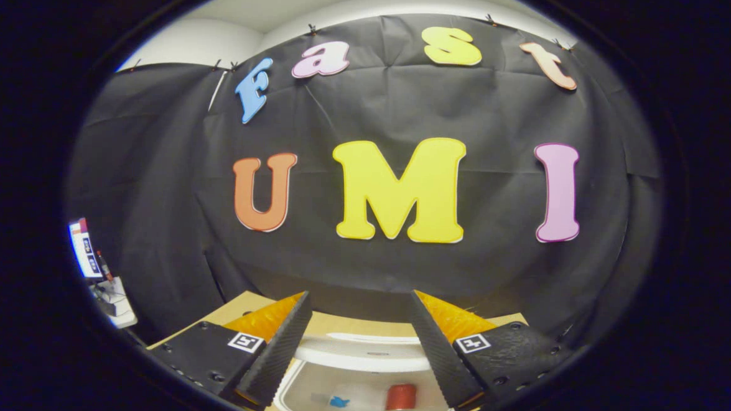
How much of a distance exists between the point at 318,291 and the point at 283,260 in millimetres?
177

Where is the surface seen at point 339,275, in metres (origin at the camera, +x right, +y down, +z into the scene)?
(-0.080, 0.250, 0.591)

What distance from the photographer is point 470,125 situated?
43.3 cm

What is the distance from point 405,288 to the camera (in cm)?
54.0

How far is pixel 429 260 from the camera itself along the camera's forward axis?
1.662 ft

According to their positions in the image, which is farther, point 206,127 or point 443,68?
point 206,127

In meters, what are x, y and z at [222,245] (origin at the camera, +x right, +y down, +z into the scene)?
(-0.660, 0.205, 0.726)

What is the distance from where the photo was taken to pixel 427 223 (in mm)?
495

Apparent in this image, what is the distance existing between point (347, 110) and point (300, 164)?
23.6cm

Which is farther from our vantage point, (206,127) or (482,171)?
(206,127)

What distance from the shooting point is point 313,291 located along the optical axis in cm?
63.0

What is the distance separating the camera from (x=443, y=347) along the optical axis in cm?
6.8

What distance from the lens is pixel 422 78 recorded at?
452mm

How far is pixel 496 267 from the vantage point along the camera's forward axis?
437 millimetres

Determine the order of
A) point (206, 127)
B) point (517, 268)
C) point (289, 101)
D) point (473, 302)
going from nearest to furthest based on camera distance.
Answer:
point (517, 268) < point (473, 302) < point (289, 101) < point (206, 127)

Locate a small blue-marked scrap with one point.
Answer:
(336, 401)

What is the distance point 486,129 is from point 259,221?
2.632 ft

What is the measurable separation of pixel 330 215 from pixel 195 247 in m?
0.785

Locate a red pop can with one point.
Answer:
(401, 396)
